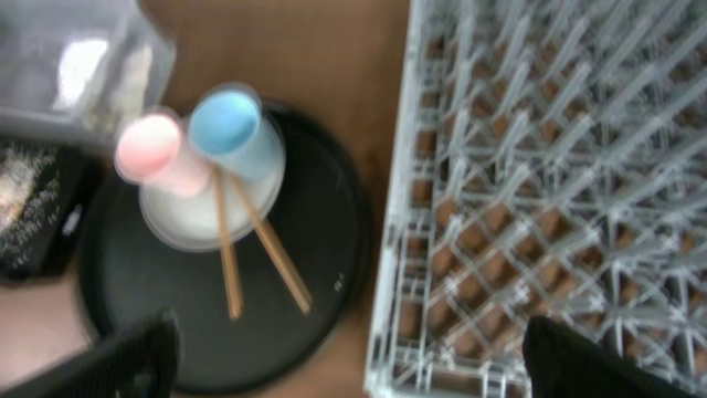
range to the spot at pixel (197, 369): 0.389 metres
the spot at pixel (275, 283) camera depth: 0.406 metres
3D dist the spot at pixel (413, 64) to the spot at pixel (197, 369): 0.394 metres
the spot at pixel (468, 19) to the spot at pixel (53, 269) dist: 0.570 metres
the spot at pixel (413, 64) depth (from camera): 0.350 metres
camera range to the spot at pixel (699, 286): 0.323 metres
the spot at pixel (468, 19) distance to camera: 0.376 metres
